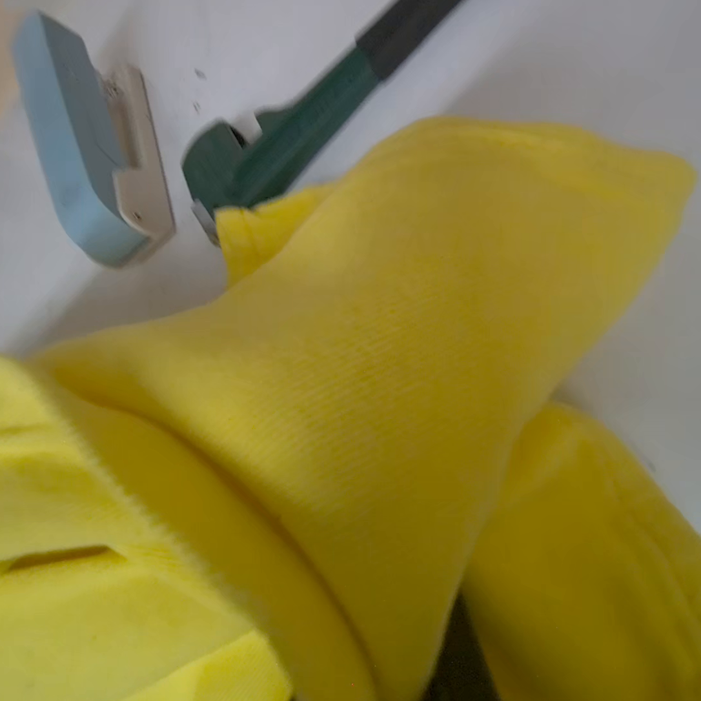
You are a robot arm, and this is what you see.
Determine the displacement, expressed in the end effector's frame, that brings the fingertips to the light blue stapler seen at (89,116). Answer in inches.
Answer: left: 6.9, then up: 3.3, then forward: 8.9
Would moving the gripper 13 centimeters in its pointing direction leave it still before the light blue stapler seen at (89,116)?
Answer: Yes.
